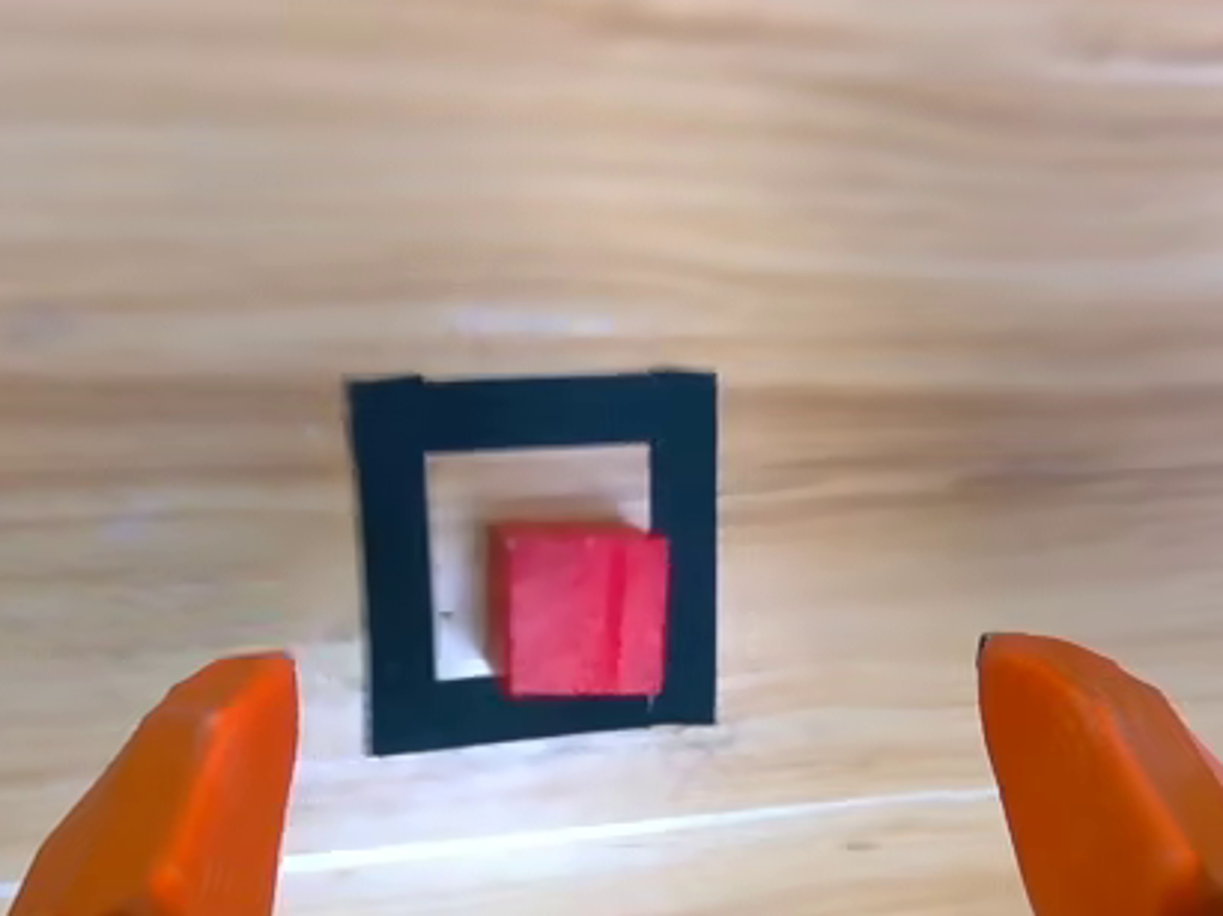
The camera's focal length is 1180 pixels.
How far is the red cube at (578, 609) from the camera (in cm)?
29.3
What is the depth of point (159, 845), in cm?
10.3
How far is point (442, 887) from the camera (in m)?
0.340
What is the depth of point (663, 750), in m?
0.346
